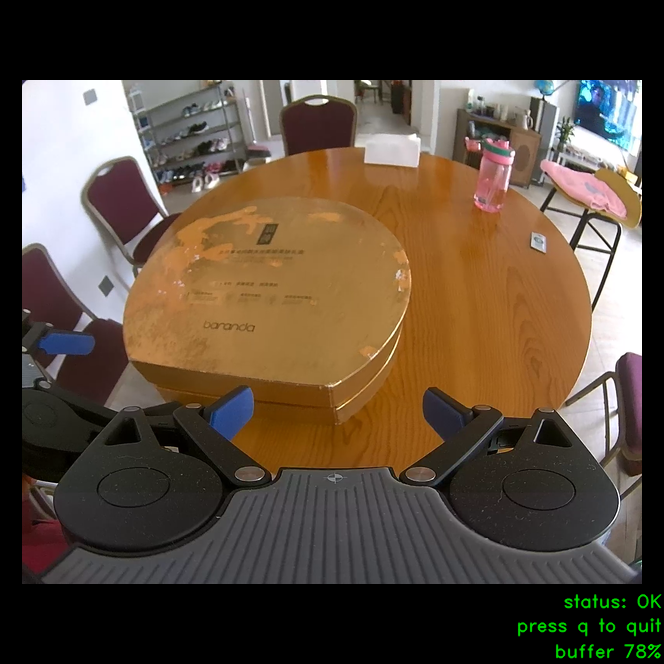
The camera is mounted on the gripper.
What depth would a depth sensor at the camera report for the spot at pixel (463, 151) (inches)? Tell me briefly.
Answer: 91.5 inches, roughly.
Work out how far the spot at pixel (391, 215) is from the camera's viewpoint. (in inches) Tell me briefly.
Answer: The depth is 22.9 inches.
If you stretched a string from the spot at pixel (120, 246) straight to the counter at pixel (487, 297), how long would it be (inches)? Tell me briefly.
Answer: roughly 61.3 inches
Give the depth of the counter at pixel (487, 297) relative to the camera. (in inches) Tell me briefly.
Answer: Roughly 16.8 inches from the viewpoint.
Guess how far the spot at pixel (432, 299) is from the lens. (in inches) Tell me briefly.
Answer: Estimated at 16.9 inches.
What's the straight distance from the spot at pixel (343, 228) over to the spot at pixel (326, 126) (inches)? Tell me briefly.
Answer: Approximately 47.6 inches.
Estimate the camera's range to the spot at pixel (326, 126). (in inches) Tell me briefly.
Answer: 47.6 inches, roughly.
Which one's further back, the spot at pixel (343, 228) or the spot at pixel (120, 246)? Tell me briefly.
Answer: The spot at pixel (120, 246), I'd say.
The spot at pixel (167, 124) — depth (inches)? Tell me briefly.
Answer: The camera is 87.2 inches from the spot at pixel (167, 124).
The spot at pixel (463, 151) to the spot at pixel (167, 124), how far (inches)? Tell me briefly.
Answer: It comes to 126.9 inches.
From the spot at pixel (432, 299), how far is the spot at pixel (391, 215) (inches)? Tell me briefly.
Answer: I'd say 9.9 inches.
